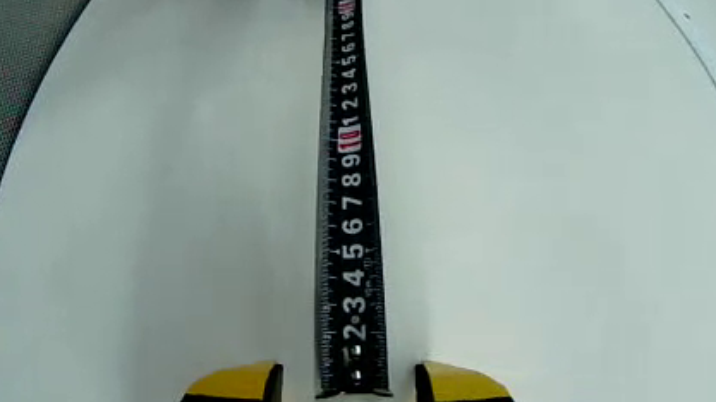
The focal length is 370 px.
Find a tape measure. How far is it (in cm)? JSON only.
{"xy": [351, 332], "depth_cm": 12.0}
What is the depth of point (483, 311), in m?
0.134
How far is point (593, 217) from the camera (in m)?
0.145
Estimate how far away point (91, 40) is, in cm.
23.3
